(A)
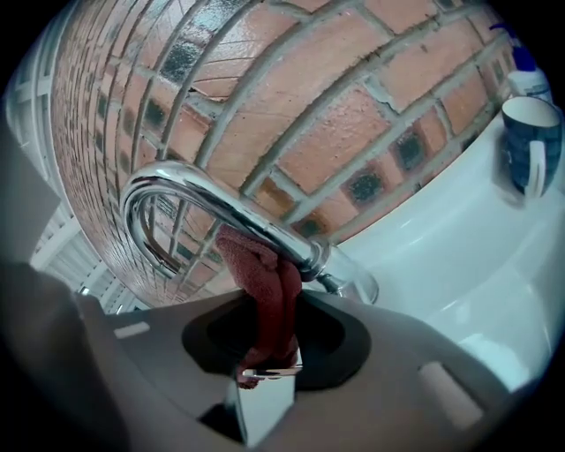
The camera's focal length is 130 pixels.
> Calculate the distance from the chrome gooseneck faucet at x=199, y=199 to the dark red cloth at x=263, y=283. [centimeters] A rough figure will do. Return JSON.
{"result_cm": 7}
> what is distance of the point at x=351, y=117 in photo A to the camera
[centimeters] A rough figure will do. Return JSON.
{"result_cm": 9}
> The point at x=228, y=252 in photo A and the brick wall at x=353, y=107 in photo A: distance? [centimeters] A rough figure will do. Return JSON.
{"result_cm": 16}
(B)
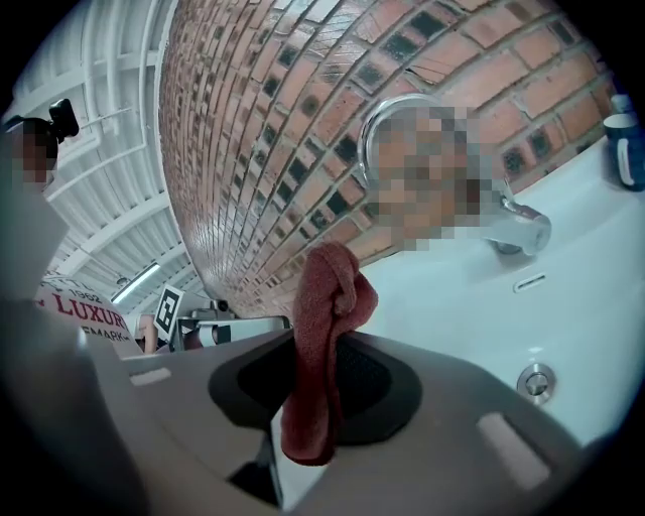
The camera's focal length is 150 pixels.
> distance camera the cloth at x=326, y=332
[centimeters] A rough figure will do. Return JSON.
{"result_cm": 9}
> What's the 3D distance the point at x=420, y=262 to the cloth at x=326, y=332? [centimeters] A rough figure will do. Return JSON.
{"result_cm": 27}
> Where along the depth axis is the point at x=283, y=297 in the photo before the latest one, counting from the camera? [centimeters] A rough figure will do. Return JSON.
{"result_cm": 9}
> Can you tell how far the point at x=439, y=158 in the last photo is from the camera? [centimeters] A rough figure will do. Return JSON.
{"result_cm": 18}
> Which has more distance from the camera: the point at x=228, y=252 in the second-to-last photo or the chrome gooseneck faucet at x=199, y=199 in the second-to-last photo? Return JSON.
{"result": "point at x=228, y=252 in the second-to-last photo"}
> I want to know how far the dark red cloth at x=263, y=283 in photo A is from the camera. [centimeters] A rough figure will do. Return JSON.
{"result_cm": 9}
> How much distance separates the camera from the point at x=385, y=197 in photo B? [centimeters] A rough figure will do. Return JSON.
{"result_cm": 27}
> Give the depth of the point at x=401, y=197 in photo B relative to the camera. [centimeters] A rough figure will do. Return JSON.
{"result_cm": 25}
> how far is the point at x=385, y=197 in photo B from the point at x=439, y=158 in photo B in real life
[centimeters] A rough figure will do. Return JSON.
{"result_cm": 12}
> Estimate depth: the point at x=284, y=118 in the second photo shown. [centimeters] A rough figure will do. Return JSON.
{"result_cm": 27}
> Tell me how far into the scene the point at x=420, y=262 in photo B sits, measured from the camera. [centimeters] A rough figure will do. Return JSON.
{"result_cm": 27}
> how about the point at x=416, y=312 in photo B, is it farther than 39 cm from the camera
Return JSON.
{"result": false}
